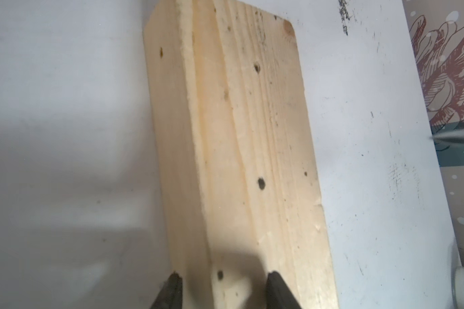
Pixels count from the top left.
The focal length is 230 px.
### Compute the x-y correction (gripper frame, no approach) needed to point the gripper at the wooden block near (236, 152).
right by 0.6 cm; up by 4.6 cm

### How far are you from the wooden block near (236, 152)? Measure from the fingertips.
approximately 5.1 cm

